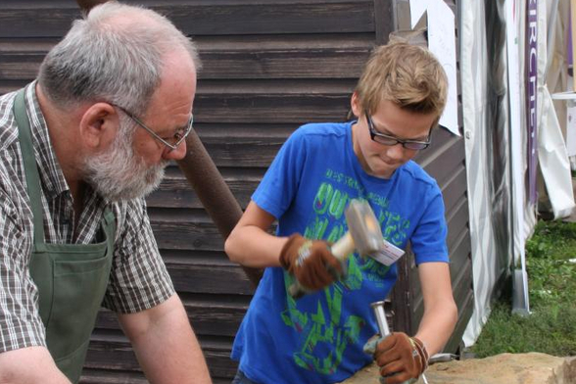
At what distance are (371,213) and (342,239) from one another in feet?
0.40

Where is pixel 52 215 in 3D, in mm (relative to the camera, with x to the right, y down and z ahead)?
(-555, 55, 1990)

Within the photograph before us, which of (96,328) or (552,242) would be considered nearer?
(96,328)

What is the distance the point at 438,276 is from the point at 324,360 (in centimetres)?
45

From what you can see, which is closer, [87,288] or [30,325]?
[30,325]

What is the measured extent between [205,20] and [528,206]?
16.4 feet

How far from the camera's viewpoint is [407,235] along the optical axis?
2517 mm

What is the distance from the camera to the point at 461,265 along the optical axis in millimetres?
4932

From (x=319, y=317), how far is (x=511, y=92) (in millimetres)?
3491

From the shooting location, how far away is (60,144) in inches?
77.0

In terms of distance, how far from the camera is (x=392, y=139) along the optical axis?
2.34m

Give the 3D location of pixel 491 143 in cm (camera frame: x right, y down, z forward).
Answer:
(153, -37, 622)

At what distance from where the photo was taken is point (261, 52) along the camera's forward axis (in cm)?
387

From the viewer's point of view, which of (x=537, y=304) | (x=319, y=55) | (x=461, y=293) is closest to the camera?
(x=319, y=55)

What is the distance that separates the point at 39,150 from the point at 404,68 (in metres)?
1.01

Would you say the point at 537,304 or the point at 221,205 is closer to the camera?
the point at 221,205

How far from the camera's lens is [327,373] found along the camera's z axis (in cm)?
265

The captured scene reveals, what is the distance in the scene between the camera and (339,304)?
8.38 feet

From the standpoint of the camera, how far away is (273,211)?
8.18 ft

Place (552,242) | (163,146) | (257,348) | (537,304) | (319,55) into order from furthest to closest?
(552,242) → (537,304) → (319,55) → (257,348) → (163,146)

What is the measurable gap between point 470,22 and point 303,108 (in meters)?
1.92

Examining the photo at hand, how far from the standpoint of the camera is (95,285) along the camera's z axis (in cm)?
209

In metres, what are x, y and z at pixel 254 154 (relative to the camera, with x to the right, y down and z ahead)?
(-0.16, -0.18, 3.96)
